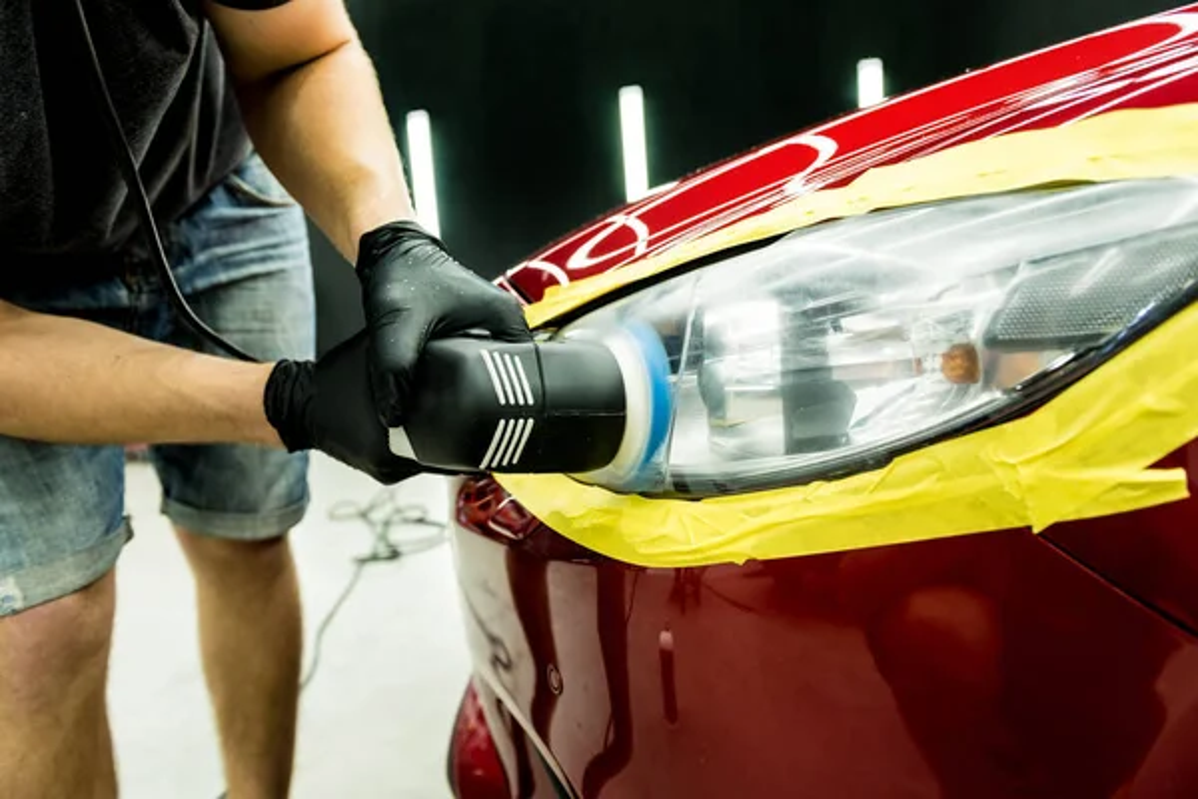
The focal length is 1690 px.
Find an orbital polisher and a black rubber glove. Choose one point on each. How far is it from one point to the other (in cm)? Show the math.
Orbital polisher: pixel (542, 406), depth ≈ 122.7 cm
Black rubber glove: pixel (422, 306), depth ≈ 134.2 cm
Offset across the image ≈ 12.6 cm
Depth offset = 134.2 - 122.7 = 11.5 cm
Distance = sqrt(offset across the image^2 + depth offset^2) = sqrt(12.6^2 + 11.5^2) = 17.1 cm
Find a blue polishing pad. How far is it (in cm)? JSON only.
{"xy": [655, 388], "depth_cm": 126.2}
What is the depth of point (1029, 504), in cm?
110.5
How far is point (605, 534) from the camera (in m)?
1.297
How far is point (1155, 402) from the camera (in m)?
1.080
